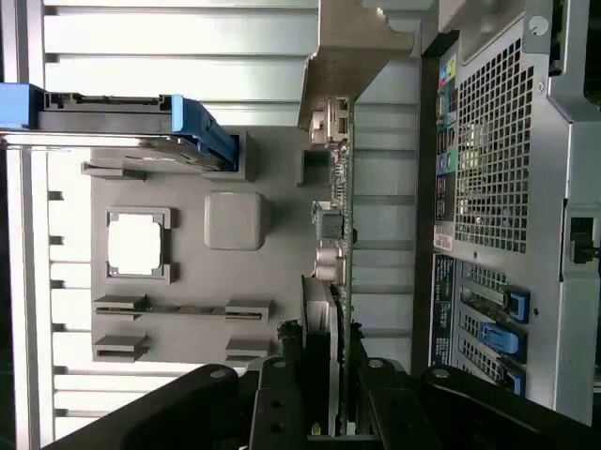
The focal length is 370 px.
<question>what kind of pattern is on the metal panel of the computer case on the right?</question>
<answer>a grid of small holes</answer>
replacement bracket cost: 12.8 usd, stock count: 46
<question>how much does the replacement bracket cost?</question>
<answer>12.8 usd</answer>
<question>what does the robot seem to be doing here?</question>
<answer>it seems to be handling a circuit board with its gripper, maybe sorting or placing computer parts in a tray.</answer>
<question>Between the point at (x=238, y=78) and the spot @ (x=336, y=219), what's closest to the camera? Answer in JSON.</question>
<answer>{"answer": "spot @ (x=336, y=219)"}</answer>
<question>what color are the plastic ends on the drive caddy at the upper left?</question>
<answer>blue</answer>
